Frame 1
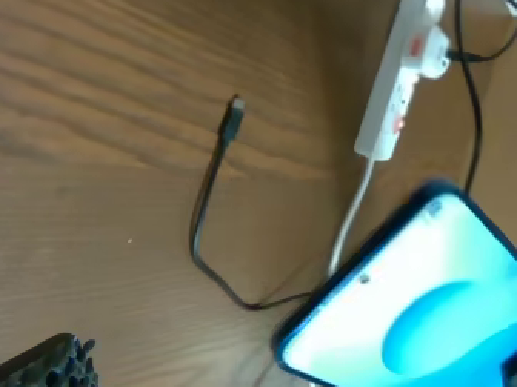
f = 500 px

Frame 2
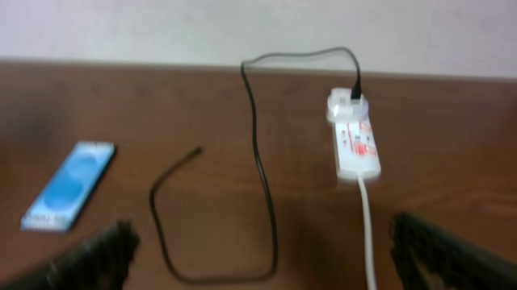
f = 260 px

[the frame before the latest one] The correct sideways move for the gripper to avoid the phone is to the left.
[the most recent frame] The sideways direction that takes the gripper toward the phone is left.
